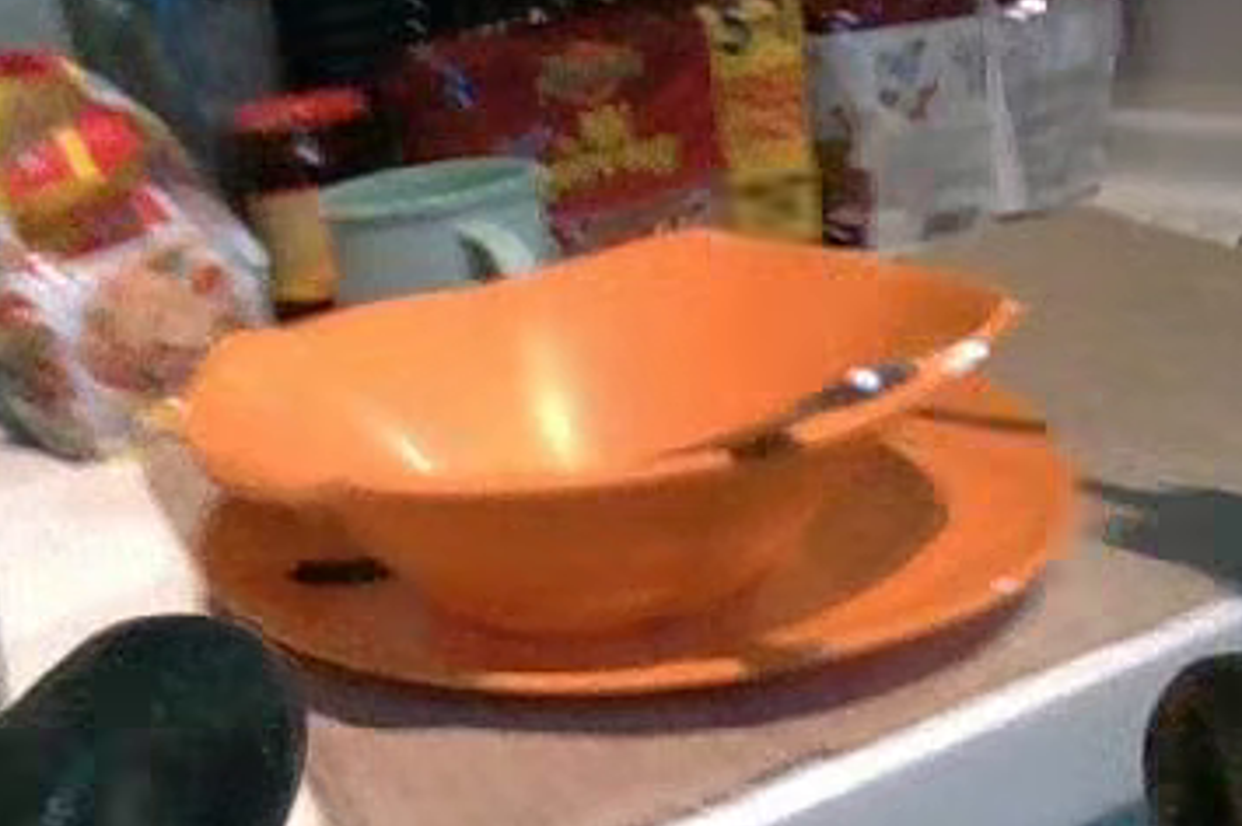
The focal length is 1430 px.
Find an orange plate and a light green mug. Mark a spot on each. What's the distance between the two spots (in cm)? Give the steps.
Orange plate: at (953, 523), depth ≈ 34.4 cm
Light green mug: at (432, 225), depth ≈ 46.6 cm
Gap across the image ≈ 17.3 cm
Depth gap = 46.6 − 34.4 = 12.2 cm
Total distance = √(gap across the image² + depth gap²) = √(17.3² + 12.2²) = 21.2 cm
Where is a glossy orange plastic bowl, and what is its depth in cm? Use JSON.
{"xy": [484, 435], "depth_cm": 39.4}
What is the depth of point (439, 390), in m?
0.395
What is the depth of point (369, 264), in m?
0.477
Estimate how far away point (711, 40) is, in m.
0.594
